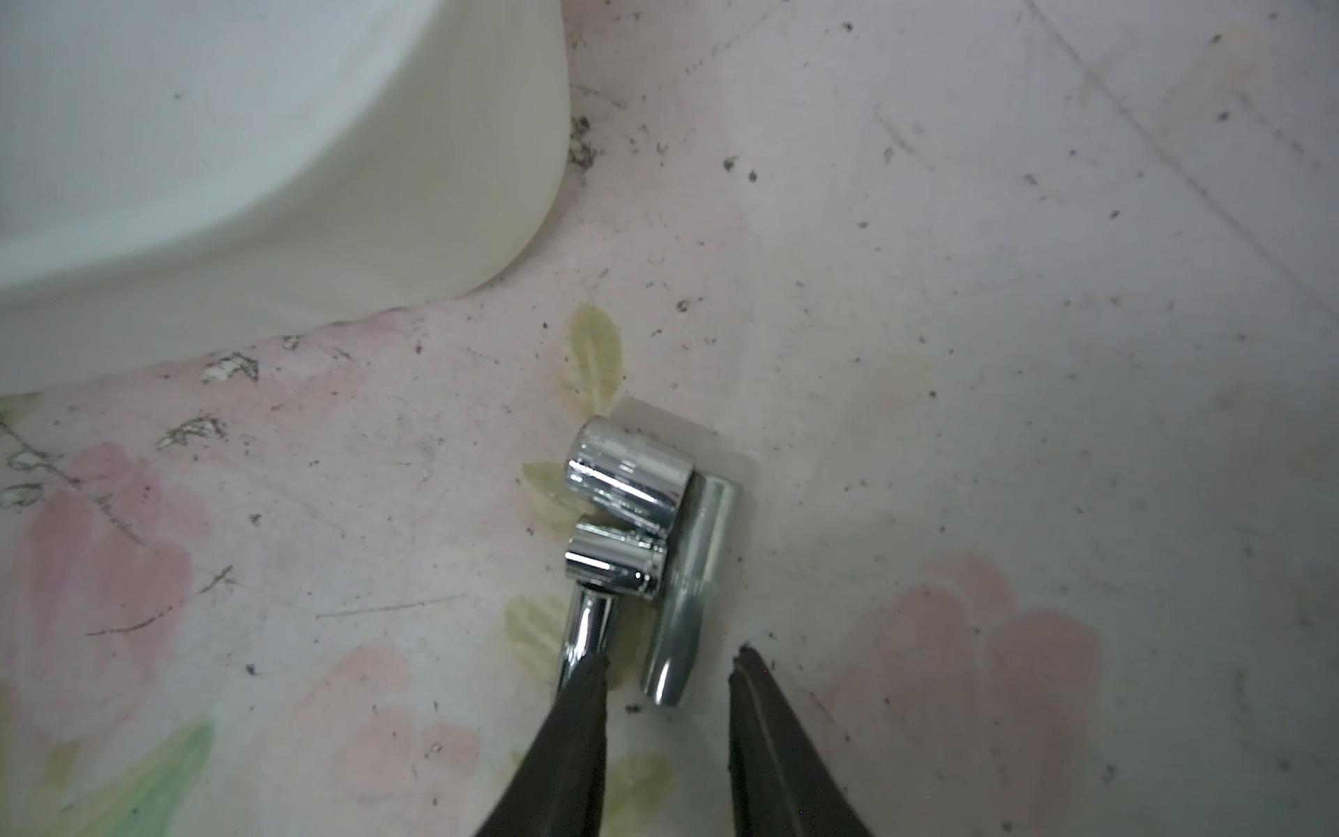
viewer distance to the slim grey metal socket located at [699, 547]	4.0in.
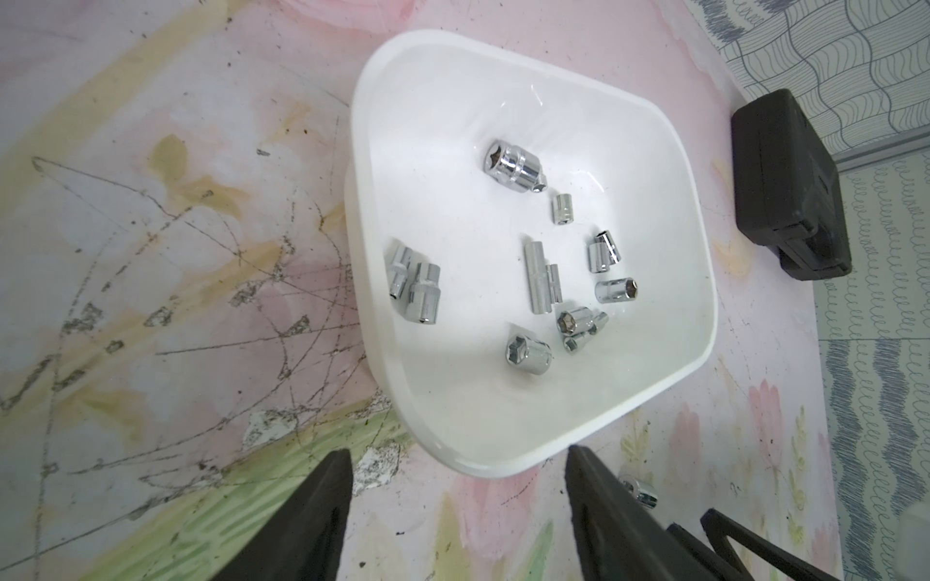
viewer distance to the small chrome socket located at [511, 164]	8.2in.
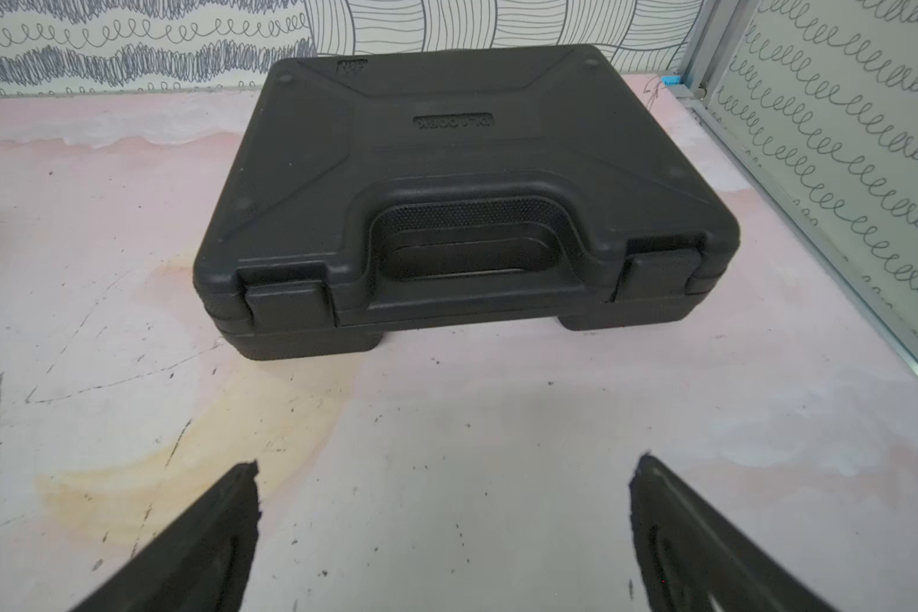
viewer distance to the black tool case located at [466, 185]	7.3in.
